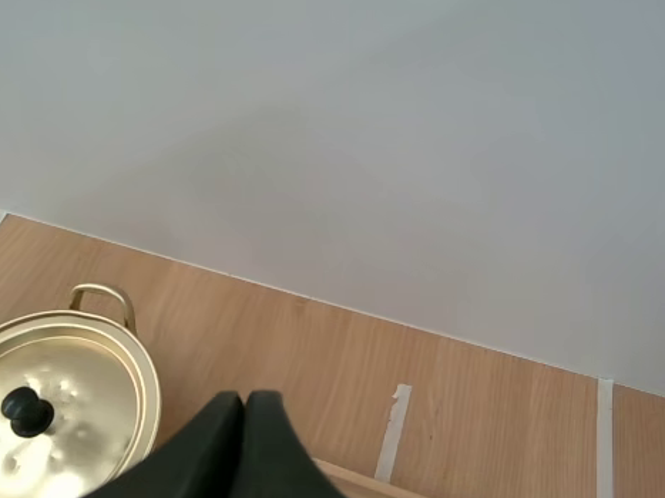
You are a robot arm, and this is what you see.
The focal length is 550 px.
The estimated width of the lid knob at [29, 413] is 3.4 centimetres.
